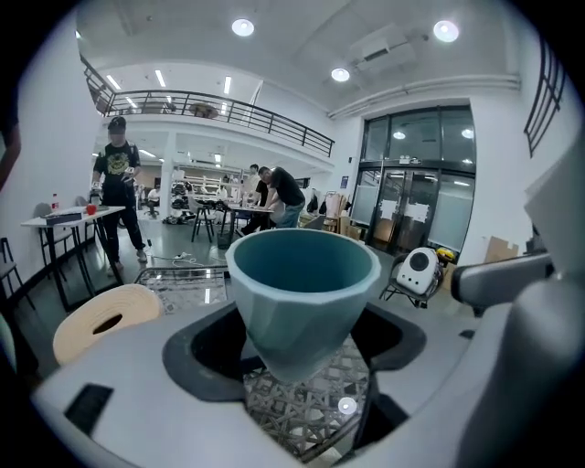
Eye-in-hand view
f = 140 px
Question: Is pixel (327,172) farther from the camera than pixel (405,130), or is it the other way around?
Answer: Farther: pixel (327,172)

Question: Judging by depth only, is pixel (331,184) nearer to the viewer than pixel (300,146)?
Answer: No

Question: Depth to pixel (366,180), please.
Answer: 13.7 feet or so.

